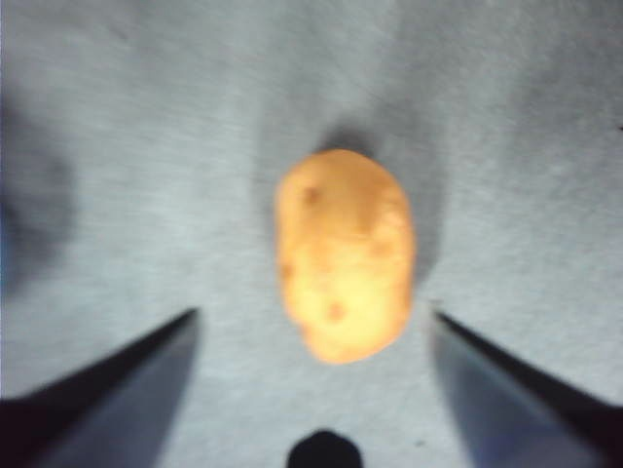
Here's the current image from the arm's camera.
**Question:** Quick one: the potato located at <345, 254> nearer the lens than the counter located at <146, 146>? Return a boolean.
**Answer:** true

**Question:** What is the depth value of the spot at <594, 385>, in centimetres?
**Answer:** ~22.9cm

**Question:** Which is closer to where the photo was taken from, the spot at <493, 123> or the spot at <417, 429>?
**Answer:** the spot at <493, 123>

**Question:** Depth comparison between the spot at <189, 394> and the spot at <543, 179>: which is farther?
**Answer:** the spot at <189, 394>

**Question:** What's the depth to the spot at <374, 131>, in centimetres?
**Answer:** ~22.0cm

